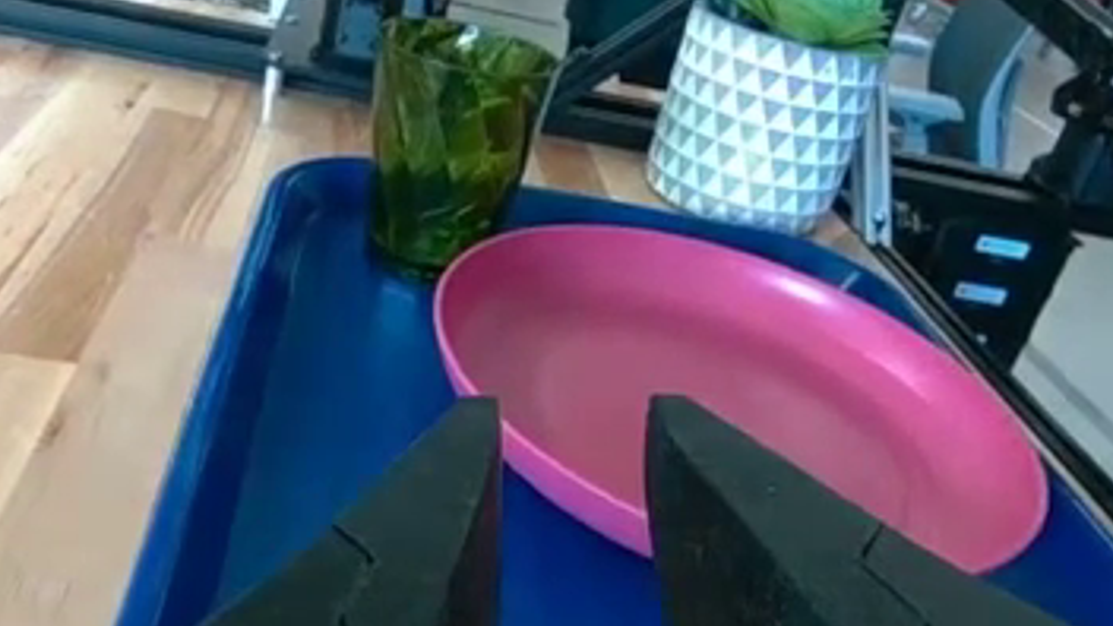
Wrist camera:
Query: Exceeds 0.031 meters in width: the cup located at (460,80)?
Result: yes
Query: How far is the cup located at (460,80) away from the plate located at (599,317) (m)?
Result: 0.130
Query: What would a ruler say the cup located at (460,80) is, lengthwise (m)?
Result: 0.133
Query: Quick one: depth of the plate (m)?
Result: 0.492
